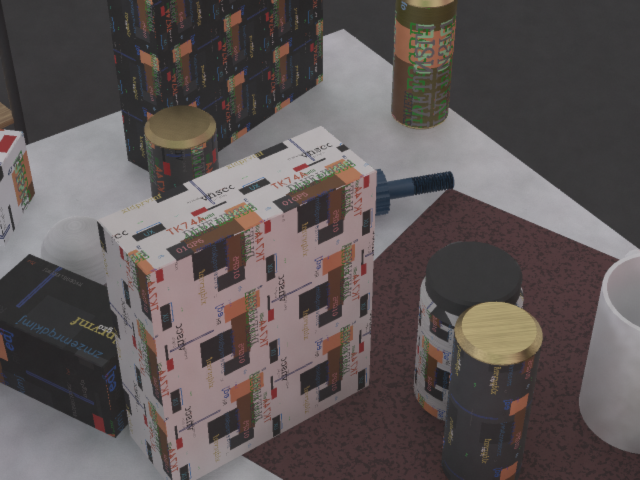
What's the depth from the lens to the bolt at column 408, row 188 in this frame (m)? 1.019
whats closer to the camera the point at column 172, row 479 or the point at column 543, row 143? point at column 172, row 479
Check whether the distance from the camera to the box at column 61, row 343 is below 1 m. Yes.
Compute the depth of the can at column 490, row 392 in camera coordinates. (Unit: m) 0.739
